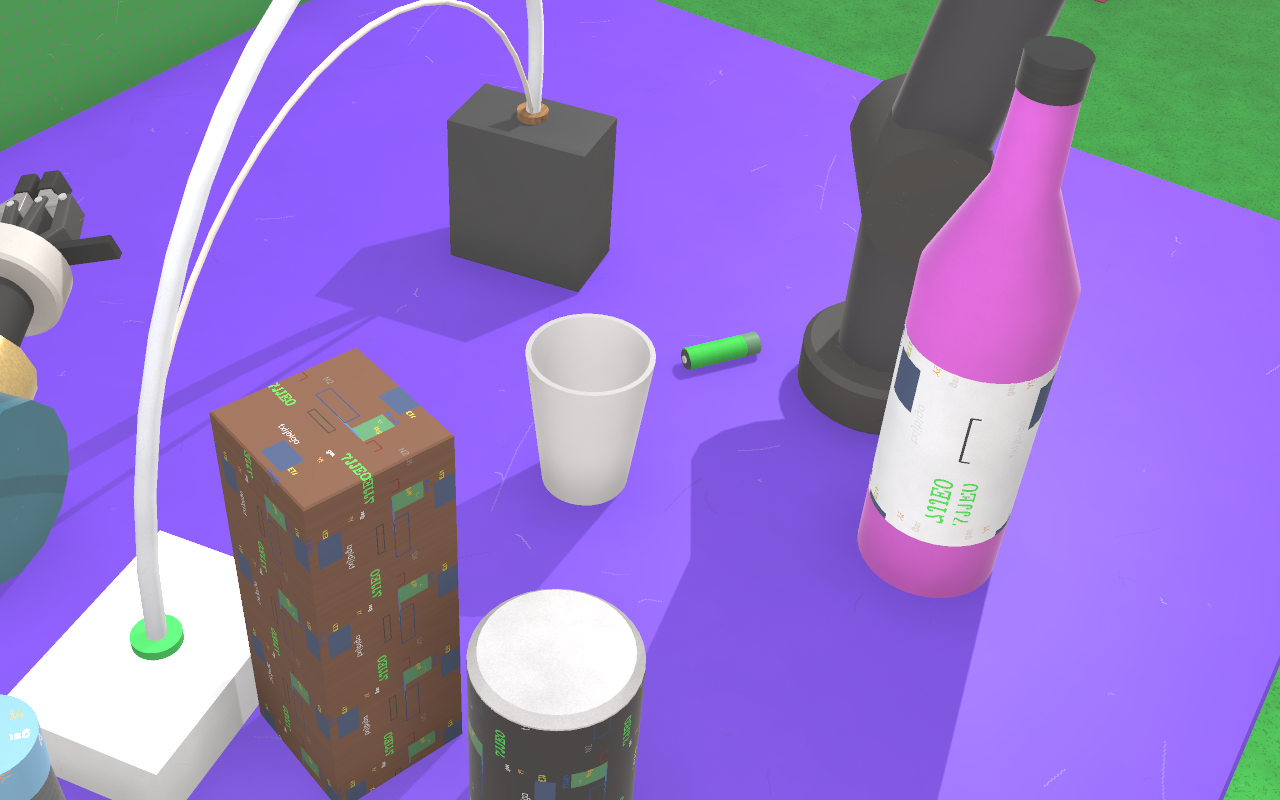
Guess how far the bottle near (980, 347) is from the lens. In metres, please.
0.681
nearer the camera? the spot at (75, 92) or the can near (554, 699)
can near (554, 699)
How far is the spot at (391, 676) from me, looking through this camera, in metres?
0.638
distance from camera to the battery near (721, 350), in metres?
0.920
what depth is the box near (346, 568) at
In metres, please.
0.578
Checking: how far is the spot at (57, 291) from my camera right now, in metres?
0.814
What distance is the spot at (283, 624) from the camera at, in metres?
0.619
